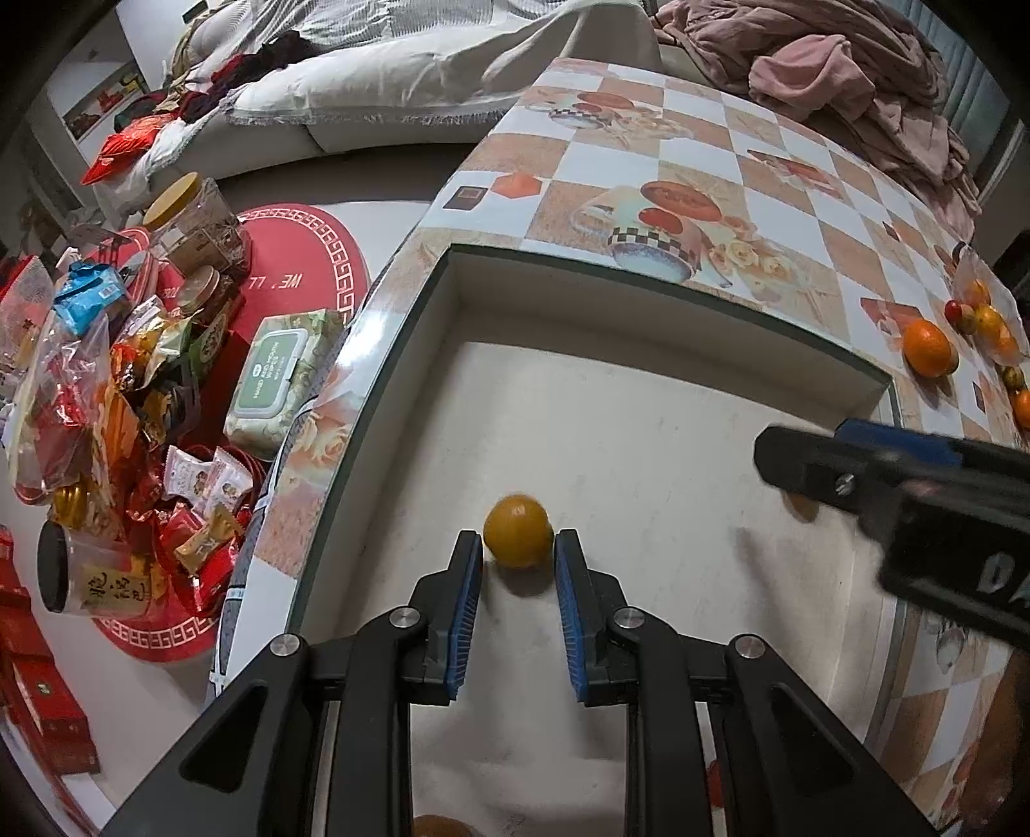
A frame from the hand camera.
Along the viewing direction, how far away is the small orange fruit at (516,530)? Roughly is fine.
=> Approximately 4in
